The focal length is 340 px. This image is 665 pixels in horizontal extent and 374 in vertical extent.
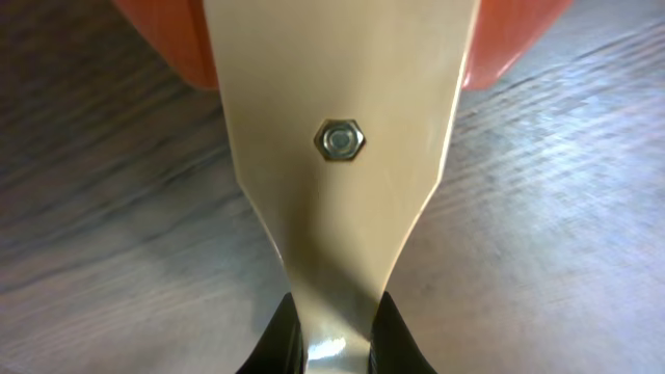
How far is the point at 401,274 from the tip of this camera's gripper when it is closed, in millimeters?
23

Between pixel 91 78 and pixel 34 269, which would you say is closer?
pixel 91 78

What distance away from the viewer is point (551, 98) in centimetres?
6.7

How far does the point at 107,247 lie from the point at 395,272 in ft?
0.266

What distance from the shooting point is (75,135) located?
73 millimetres

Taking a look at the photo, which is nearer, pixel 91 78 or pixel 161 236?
pixel 91 78

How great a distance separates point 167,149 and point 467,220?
2.91 inches

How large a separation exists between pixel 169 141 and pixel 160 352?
0.093 meters

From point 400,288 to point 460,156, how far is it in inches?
1.83

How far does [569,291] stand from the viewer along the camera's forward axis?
10.2 cm

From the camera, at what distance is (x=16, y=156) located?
0.076m

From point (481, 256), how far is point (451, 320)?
0.031m

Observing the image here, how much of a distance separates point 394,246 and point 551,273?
0.207 ft

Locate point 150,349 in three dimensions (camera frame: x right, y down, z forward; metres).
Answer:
(-0.066, 0.060, 0.123)

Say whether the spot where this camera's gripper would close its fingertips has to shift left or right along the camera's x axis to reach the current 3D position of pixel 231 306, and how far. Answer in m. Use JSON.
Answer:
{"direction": "left", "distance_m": 0.031}

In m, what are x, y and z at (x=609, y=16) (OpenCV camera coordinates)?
(0.049, -0.030, 0.059)

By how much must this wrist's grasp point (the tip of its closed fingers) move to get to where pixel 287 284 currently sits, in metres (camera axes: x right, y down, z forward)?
(-0.012, -0.006, 0.006)

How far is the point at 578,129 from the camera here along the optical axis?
7.1 centimetres

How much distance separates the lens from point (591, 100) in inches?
2.65

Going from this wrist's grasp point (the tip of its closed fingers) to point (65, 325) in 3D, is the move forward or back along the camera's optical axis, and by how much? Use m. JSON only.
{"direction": "forward", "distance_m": 0.020}

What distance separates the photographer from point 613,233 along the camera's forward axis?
0.088 m

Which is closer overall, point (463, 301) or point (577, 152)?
point (577, 152)

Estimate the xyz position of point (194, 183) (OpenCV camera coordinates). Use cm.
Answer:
(-3.2, -0.1, 8.0)

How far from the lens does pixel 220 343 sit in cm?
12.1

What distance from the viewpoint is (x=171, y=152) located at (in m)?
0.075
